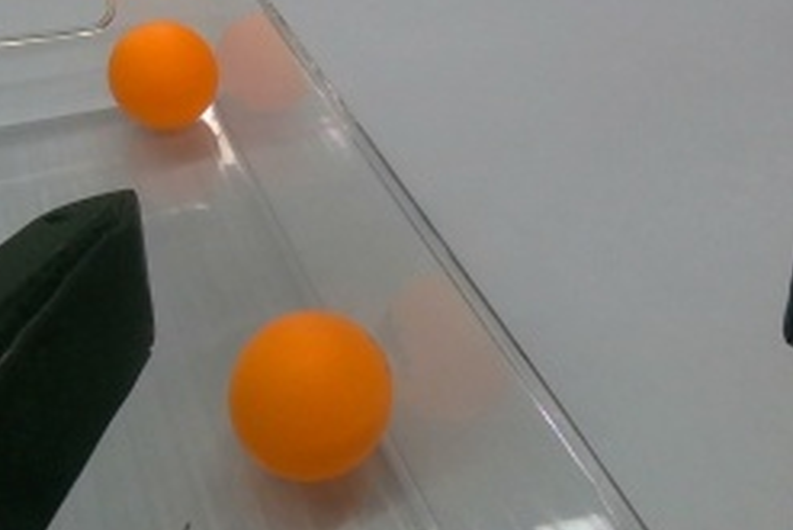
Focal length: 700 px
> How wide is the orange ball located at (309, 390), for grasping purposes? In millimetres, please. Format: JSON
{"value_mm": 38}
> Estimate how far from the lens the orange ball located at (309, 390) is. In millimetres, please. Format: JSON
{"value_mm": 159}
